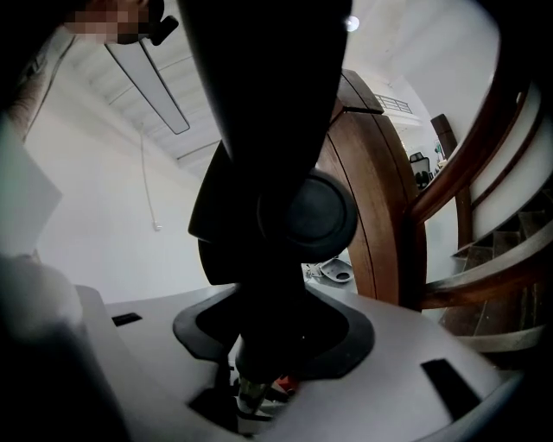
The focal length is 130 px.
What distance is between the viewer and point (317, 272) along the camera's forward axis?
5.482 ft

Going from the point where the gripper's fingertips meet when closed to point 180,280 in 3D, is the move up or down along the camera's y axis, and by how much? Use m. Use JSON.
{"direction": "down", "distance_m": 0.598}

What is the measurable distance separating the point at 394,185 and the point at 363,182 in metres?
0.060

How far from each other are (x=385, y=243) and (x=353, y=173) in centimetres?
15.3

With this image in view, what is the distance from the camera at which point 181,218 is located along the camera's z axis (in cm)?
166.3

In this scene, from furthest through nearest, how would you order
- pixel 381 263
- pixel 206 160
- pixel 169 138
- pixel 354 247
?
pixel 206 160 → pixel 169 138 → pixel 354 247 → pixel 381 263

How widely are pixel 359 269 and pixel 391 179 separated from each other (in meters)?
0.252

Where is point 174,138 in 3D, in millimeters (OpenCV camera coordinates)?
(-1529, -1229, 1493)

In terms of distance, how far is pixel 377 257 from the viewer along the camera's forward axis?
0.243 meters

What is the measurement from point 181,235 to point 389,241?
1.988m

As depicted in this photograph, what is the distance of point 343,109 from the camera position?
0.183 m

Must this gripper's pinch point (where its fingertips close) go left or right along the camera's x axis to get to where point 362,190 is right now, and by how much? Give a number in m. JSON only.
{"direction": "right", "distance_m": 0.179}

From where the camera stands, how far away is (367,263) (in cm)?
27.7

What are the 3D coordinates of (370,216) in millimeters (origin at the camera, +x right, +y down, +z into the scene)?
(192, -6, 231)

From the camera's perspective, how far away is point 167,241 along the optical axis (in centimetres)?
118.4

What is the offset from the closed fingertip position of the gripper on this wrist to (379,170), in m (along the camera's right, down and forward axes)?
(0.189, -0.139, 0.078)

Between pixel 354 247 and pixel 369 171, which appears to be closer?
pixel 369 171

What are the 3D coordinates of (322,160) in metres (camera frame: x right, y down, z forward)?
(0.118, -0.150, 0.302)

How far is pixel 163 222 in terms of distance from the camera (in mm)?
1228

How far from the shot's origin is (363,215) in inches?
9.76

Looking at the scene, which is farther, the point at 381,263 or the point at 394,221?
the point at 381,263

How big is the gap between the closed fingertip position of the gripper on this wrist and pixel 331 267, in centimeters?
181.4

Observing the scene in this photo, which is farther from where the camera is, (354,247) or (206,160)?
(206,160)

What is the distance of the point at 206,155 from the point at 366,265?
268.1 centimetres

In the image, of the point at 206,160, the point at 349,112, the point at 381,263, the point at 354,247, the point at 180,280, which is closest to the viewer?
the point at 349,112

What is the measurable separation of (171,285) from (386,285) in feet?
5.077

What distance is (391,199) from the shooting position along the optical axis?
188 millimetres
